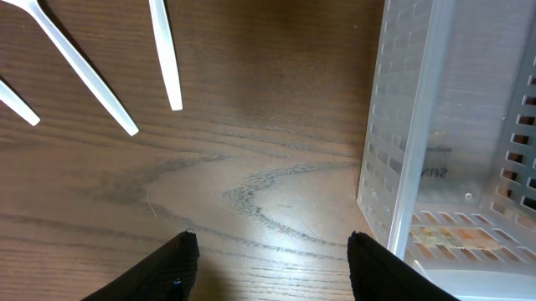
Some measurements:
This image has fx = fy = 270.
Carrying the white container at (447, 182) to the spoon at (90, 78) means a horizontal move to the left in the frame.
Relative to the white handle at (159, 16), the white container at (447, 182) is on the right in the image.
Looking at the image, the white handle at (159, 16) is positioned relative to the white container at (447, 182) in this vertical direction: up.
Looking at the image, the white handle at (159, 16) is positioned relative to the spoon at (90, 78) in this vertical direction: up.
